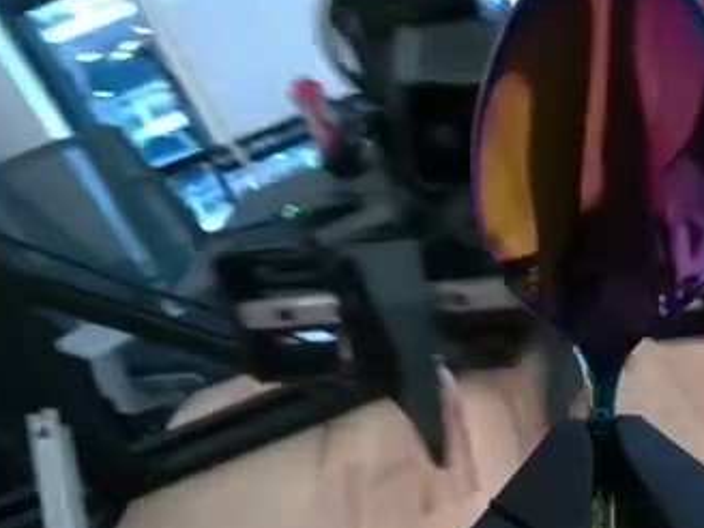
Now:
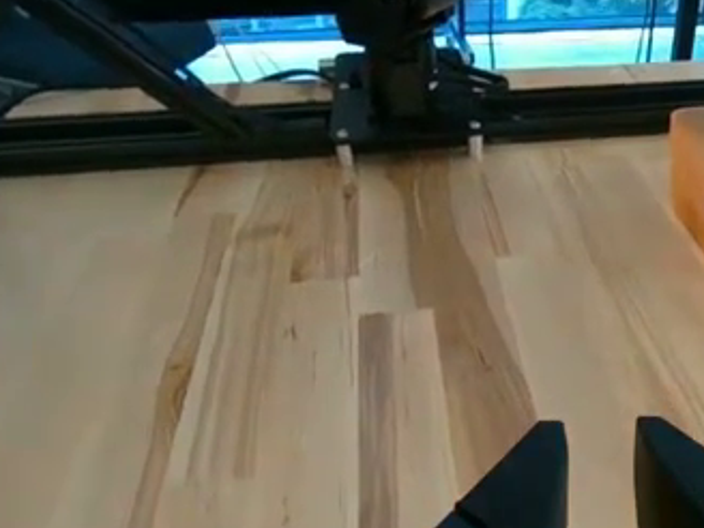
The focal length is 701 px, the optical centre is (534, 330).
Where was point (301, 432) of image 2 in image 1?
out of view
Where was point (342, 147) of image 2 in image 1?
[439, 367]
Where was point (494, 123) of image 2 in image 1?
hidden
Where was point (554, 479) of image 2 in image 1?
on the gripper
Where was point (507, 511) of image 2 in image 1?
on the gripper
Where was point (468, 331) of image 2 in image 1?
hidden
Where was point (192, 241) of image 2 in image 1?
[332, 498]
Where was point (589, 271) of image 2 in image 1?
[692, 423]
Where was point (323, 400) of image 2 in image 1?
out of view
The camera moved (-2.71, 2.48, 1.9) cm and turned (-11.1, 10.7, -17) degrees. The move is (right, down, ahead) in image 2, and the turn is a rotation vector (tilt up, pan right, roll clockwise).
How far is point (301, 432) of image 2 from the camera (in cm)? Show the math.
Match in image 1: out of view, so can't triangulate
Estimated depth ≈ 34.3 cm
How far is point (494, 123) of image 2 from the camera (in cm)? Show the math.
Match in image 1: hidden, so can't triangulate
Estimated depth ≈ 60.1 cm
